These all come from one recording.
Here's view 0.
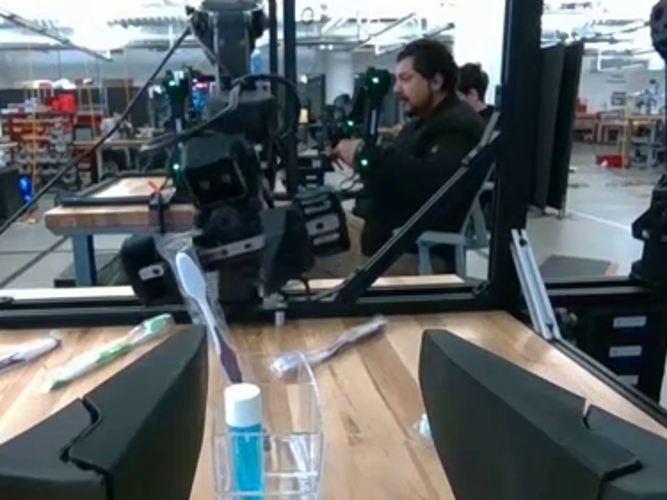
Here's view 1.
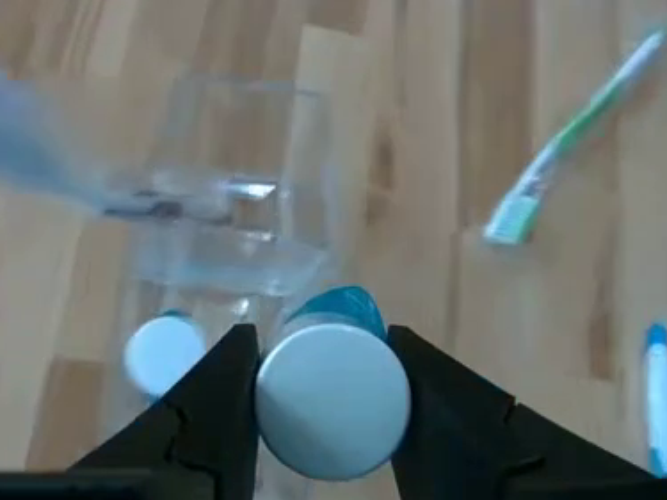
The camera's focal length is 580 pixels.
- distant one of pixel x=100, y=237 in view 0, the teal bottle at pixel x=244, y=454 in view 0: pixel x=100, y=237 in view 0
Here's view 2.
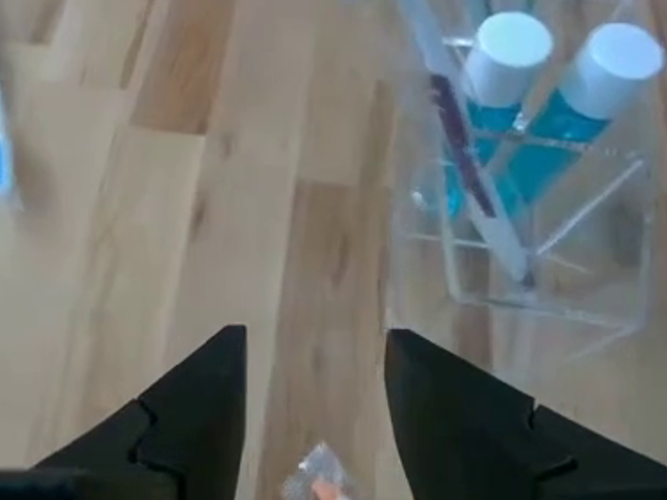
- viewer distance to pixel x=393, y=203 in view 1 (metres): 0.28
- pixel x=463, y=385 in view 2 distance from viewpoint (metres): 0.08
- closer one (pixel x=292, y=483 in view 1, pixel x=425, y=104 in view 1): pixel x=292, y=483 in view 1
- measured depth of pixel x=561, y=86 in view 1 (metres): 0.32
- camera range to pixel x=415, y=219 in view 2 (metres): 0.27
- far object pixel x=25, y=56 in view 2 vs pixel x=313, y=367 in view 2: pixel x=25, y=56 in view 2
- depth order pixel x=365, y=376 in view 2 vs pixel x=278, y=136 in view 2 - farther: pixel x=278, y=136 in view 2
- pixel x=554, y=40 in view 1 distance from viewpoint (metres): 0.32
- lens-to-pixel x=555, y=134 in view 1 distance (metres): 0.31
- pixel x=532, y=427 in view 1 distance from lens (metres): 0.07
